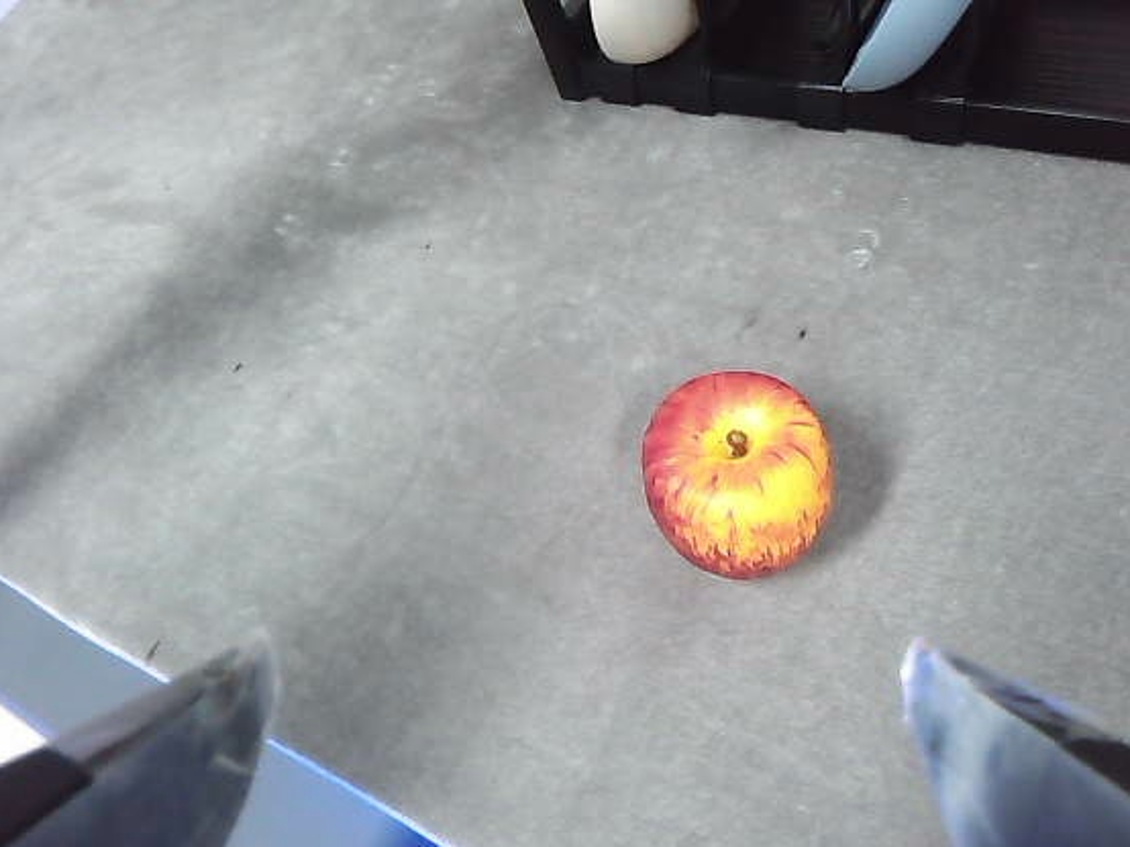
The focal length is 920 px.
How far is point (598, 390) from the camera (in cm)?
42.5
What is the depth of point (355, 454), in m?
0.449
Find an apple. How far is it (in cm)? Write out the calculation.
Pixel: (737, 460)
Edges: (738, 372), (738, 578)
Span in pixels = 578 - 372 = 206 px
Actual span ~ 7.5 cm
Depth = focal length * actual span / span in pixels = 920 * 7.5 / 206 = 33.5 cm
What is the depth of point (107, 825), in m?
0.091
